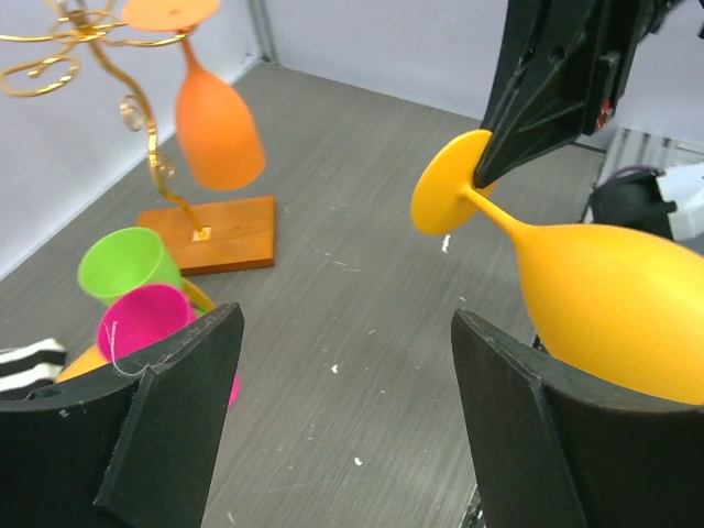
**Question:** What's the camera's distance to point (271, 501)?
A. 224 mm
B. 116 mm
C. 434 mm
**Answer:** C. 434 mm

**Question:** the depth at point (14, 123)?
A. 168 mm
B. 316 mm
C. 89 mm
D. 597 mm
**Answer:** D. 597 mm

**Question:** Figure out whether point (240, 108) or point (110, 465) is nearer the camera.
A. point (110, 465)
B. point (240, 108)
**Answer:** A. point (110, 465)

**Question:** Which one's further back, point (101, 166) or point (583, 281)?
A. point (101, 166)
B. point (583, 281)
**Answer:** A. point (101, 166)

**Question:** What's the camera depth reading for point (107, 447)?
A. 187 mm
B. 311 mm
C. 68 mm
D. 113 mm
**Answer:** C. 68 mm

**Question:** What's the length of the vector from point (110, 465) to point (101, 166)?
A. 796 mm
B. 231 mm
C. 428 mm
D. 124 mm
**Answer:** A. 796 mm

